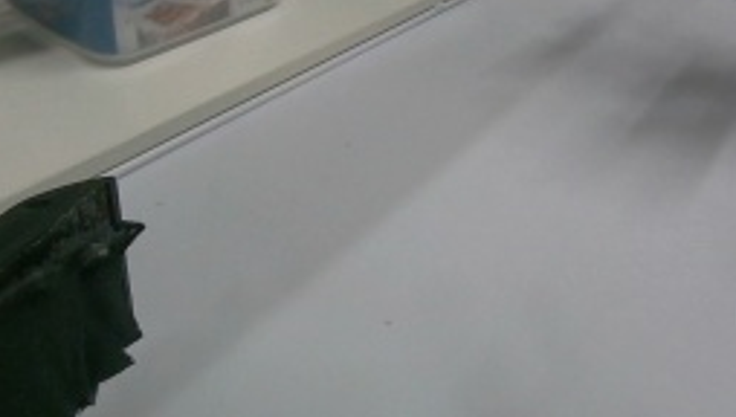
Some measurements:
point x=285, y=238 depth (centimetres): 22.6
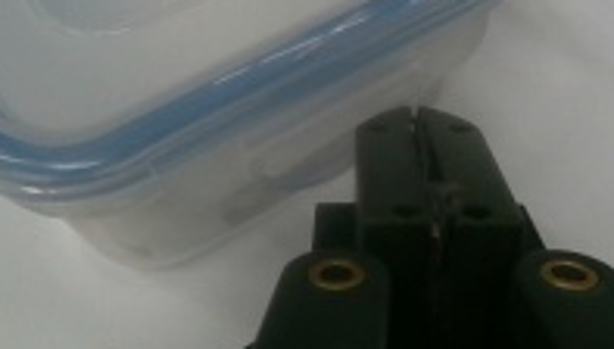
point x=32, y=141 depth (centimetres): 8.5
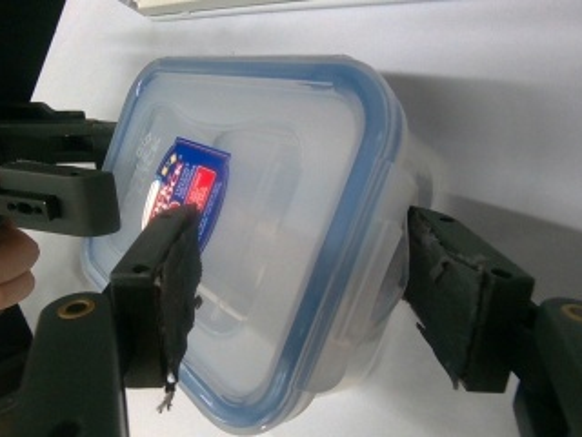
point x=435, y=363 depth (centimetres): 11.4
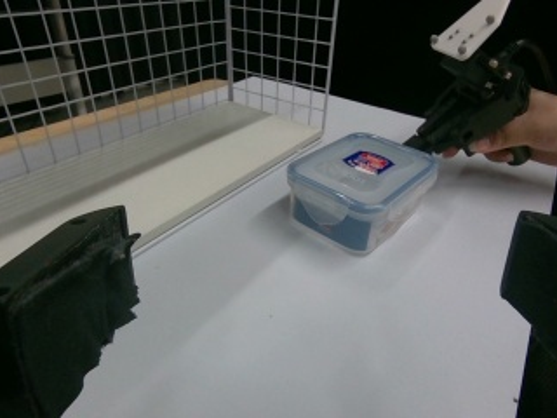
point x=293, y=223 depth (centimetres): 33.3
